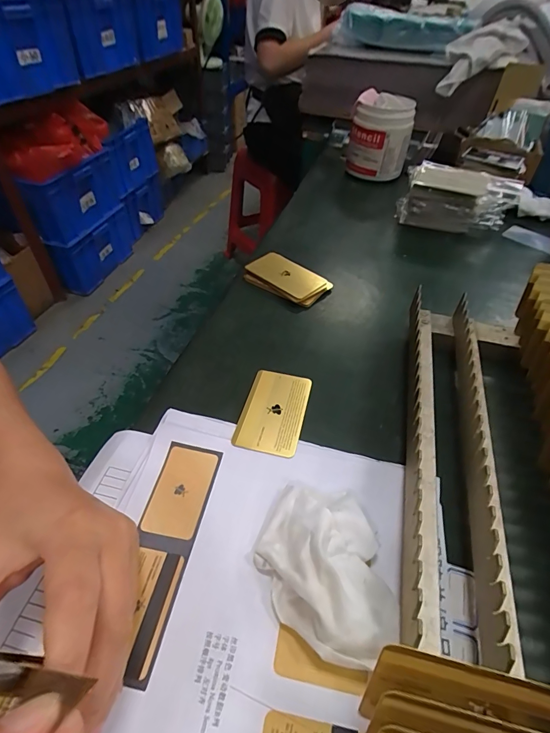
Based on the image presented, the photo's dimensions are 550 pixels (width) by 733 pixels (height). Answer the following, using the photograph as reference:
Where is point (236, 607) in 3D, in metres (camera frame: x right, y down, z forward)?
(-0.023, 0.139, 0.213)

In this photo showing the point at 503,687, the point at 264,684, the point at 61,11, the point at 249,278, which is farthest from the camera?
the point at 61,11

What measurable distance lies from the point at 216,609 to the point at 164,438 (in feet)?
0.406

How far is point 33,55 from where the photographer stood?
124.1cm

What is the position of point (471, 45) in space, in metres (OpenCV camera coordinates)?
(0.327, -0.533, 0.669)

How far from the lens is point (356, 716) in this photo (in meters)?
0.181

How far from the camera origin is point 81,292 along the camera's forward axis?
1.585 m

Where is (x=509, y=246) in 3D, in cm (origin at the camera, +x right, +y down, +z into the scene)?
(32.2, -16.4, 53.6)

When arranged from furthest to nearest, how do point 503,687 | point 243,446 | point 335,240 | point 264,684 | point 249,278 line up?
point 335,240, point 249,278, point 243,446, point 264,684, point 503,687

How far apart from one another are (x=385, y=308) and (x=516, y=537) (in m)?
0.255

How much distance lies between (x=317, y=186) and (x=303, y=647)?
0.643 meters

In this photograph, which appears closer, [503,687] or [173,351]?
[503,687]

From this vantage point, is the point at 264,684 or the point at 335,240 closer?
the point at 264,684

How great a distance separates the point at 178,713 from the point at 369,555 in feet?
0.420

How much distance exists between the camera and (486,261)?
0.492 metres

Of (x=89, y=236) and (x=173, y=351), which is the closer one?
(x=173, y=351)

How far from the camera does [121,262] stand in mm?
1807

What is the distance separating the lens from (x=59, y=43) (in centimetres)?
133.8

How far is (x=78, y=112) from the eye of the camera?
1.493 metres

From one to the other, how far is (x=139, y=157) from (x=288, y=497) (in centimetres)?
196.6

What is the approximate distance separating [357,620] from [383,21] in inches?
37.16

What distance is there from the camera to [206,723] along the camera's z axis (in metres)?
0.178

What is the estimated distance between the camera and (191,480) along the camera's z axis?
0.884 ft
